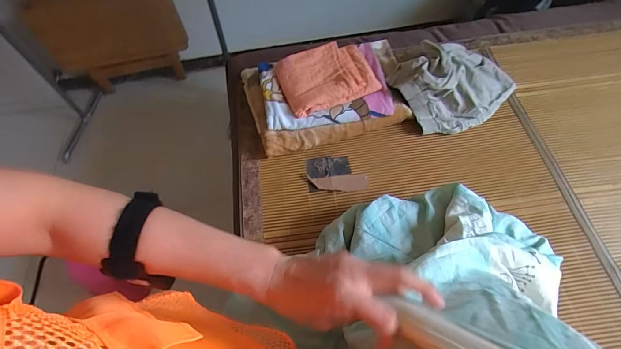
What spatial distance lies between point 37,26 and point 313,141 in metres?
1.255

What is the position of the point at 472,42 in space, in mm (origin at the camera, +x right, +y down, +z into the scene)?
(495, -402, 1075)

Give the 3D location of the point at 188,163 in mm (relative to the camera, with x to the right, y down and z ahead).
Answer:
(-730, -65, 2114)

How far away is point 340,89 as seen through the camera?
87.5cm

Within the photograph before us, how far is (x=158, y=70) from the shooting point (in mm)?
1690

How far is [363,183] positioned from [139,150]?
5.300 feet

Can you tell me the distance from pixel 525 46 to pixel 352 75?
56.1cm

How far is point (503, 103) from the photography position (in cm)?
92.3

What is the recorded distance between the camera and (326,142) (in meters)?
0.904

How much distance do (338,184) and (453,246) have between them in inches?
15.20

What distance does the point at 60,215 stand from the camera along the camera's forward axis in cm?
28.5

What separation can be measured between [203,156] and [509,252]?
1818mm

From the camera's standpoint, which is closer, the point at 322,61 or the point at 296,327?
the point at 296,327

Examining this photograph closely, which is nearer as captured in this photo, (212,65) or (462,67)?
(462,67)

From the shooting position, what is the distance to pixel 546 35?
3.494 feet

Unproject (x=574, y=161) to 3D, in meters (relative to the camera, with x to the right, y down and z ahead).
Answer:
(0.626, -0.032, 0.833)

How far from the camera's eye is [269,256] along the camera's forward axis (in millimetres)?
328

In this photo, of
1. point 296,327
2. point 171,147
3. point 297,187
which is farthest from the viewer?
point 171,147

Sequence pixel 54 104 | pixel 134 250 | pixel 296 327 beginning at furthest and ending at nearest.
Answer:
pixel 54 104
pixel 296 327
pixel 134 250

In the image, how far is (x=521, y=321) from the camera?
320mm

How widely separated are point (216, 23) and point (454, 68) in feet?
3.451

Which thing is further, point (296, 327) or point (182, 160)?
point (182, 160)

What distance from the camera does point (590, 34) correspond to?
104.5 centimetres
